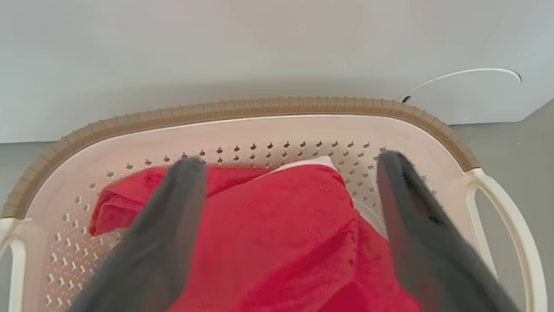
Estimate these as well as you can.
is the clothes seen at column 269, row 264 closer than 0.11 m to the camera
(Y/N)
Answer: N
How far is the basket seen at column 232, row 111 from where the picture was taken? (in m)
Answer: about 0.290 m
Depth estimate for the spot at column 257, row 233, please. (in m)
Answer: about 0.279 m
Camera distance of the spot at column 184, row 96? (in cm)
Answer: about 33.2 cm
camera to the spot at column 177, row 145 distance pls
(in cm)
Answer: about 30.2 cm
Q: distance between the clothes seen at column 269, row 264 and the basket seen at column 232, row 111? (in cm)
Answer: about 9.5 cm
